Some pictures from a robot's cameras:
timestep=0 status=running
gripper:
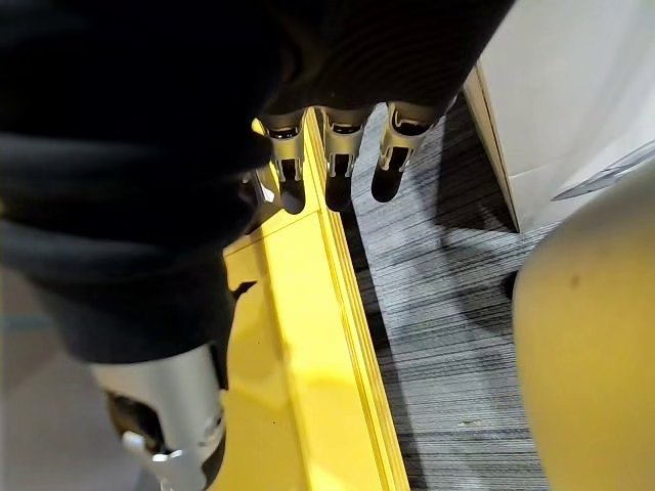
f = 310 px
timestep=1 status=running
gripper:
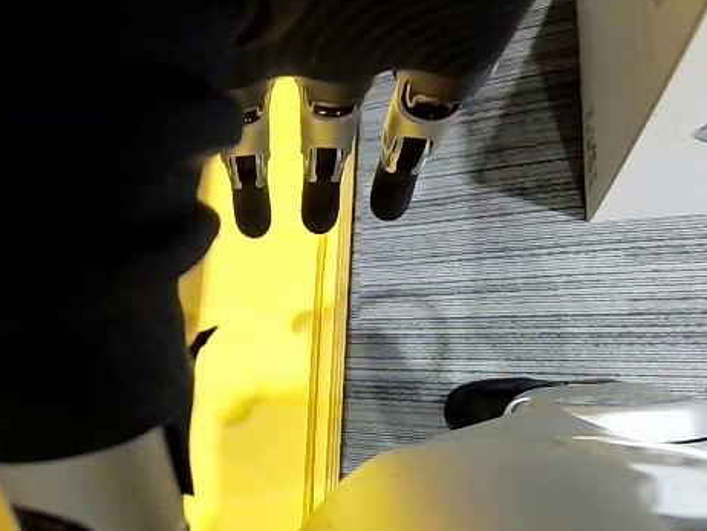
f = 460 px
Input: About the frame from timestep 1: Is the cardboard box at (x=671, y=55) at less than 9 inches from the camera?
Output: no
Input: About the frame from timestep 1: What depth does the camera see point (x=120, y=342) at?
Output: 2.3 inches
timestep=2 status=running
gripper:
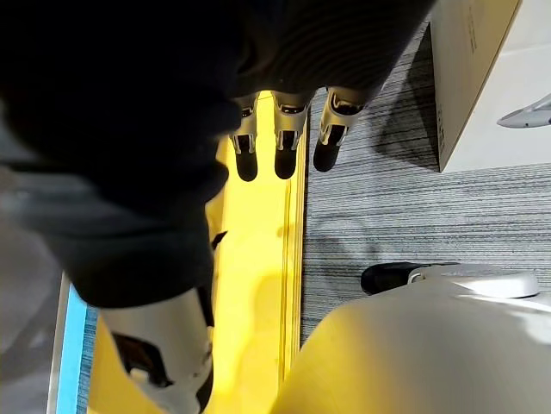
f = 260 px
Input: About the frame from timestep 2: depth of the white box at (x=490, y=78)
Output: 10.3 inches
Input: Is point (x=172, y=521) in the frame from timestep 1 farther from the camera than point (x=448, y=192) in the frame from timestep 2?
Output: no
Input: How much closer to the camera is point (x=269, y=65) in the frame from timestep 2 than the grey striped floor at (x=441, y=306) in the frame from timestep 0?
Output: 20.2 inches
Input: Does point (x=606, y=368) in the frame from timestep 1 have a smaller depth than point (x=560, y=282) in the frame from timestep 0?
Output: no
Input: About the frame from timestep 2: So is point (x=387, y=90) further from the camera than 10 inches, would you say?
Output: yes
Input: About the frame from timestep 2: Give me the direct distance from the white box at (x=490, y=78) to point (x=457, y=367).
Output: 12.0 inches
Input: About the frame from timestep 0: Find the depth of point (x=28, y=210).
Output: 1.9 inches
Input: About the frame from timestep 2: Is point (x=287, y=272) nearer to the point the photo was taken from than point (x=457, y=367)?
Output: no
